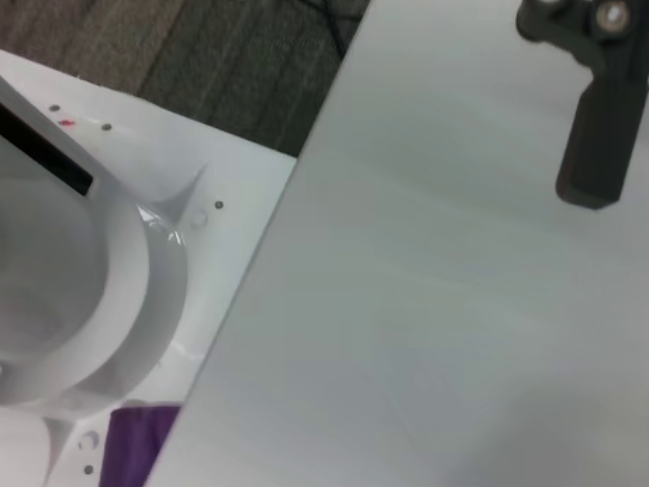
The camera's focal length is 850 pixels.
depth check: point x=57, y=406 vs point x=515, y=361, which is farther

Point x=57, y=406 is more distant.

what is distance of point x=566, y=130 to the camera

Close to 9.4 inches.

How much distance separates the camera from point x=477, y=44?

Around 9.8 inches.

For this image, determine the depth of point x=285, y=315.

Looks like 9.3 inches.

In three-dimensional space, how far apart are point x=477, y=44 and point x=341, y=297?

approx 3.4 inches

